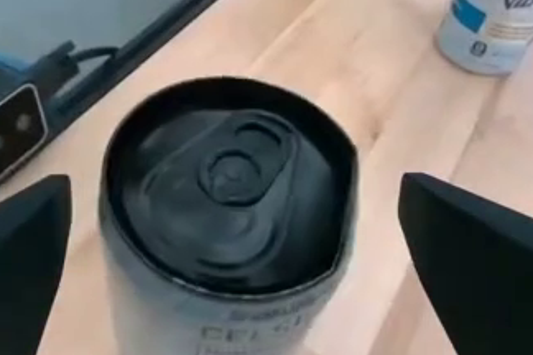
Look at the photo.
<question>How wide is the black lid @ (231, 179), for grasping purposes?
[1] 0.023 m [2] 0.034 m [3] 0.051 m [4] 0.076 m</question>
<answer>3</answer>
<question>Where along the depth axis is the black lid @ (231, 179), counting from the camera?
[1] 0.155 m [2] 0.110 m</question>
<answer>2</answer>
